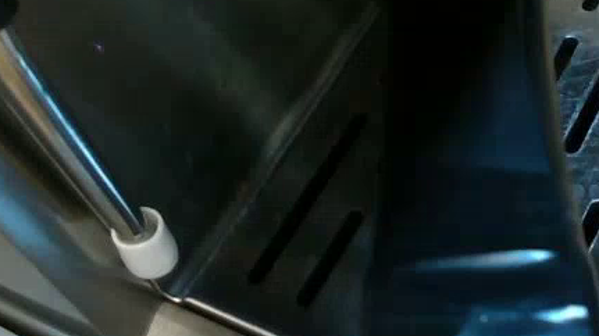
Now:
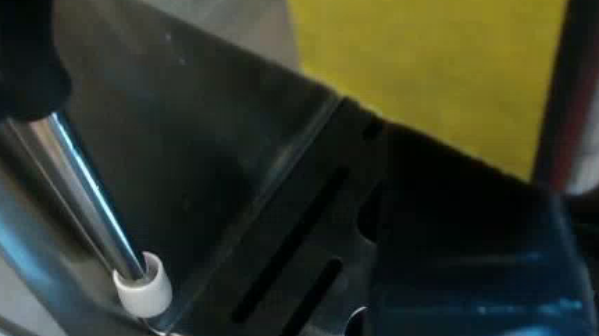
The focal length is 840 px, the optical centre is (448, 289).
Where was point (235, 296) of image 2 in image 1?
[251, 257]
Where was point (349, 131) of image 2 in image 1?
[365, 77]
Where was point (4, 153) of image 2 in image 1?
out of view
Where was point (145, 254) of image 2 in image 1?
[142, 209]
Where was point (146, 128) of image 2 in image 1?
[134, 71]
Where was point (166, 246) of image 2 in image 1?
[171, 204]
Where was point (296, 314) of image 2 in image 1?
[316, 272]
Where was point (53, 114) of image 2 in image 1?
[8, 42]
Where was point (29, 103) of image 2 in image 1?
out of view
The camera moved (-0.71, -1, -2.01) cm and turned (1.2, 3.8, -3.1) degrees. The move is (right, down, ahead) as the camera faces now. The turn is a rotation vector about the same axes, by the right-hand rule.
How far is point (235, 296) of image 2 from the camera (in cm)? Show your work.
Match in image 1: (251, 257)
Lens distortion: small
With the camera's turn undone = (251, 257) rotated by (-1.2, -3.8, 3.1) degrees = (193, 262)
Disparity in x = 193 − 235 = -42 px
Pixels from centre = 193 − 448 = -255 px
Depth = (focal length × move right − pixels from centre × move ahead) / disparity = (840 × (-0.71) − (-255) × (-2.01)) / (-42) = (-596.4 − 512.55) / (-42) = -1108.95 / (-42) = 26.4 cm
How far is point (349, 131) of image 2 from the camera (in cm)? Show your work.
Match in image 1: (365, 77)
Lens distortion: small
With the camera's turn undone = (365, 77) rotated by (-1.2, -3.8, 3.1) degrees = (320, 88)
Disparity in y = 88 − 131 = -43 px
Pixels from centre = 88 − 289 = -201 px
Depth = (focal length × move down − pixels from centre × move ahead) / disparity = (840 × (-1) − (-201) × (-2.01)) / (-43) = (-840 − 404.01) / (-43) = -1244.01 / (-43) = 28.9 cm
